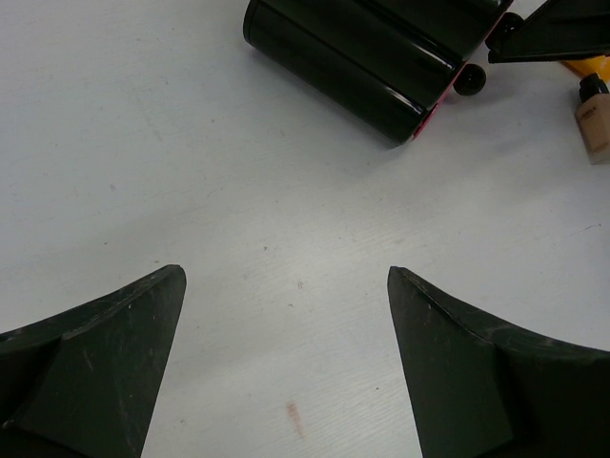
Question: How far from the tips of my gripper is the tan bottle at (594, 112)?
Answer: 42.3 centimeters

